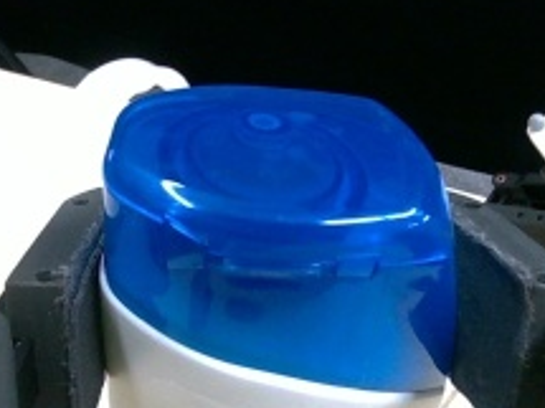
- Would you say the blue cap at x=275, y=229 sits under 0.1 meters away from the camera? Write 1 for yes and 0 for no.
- 1
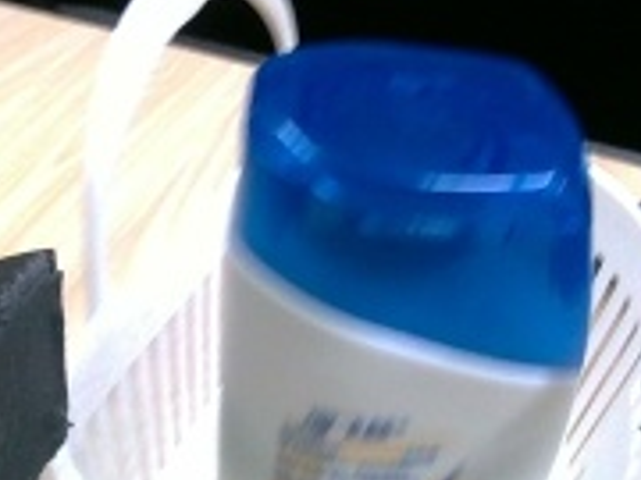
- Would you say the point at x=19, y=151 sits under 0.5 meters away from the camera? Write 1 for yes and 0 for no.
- 1
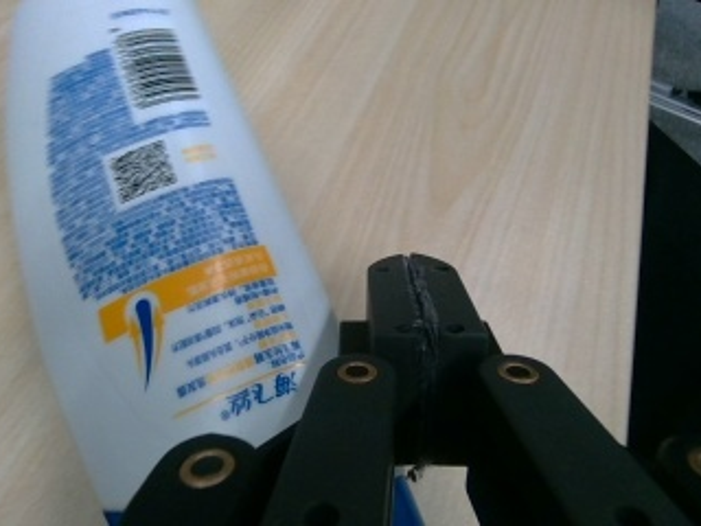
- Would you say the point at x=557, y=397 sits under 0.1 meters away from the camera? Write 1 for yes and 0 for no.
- 1
